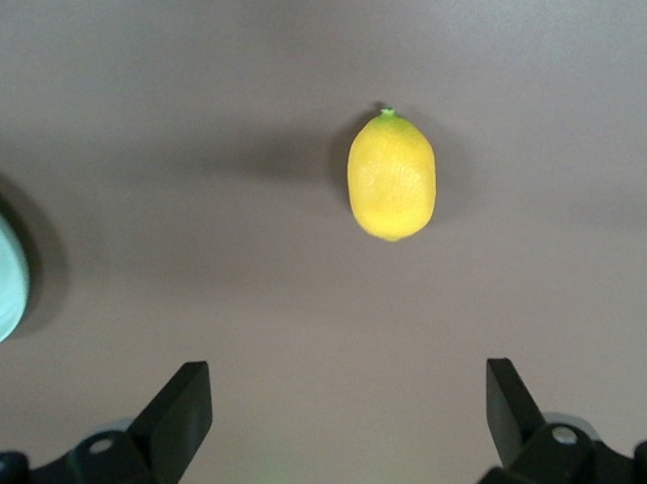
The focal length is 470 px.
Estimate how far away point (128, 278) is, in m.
0.403
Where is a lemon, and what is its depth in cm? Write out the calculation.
Pixel: (390, 175)
Edges: (391, 107), (391, 240)
Span in pixels = 240 - 107 = 133 px
True span: about 9.0 cm
Distance from the camera = focal length * true span / span in pixels = 470 * 9.0 / 133 = 31.8 cm
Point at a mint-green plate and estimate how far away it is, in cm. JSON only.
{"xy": [4, 277], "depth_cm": 39.3}
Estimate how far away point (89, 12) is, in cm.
31.4
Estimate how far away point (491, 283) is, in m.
0.391
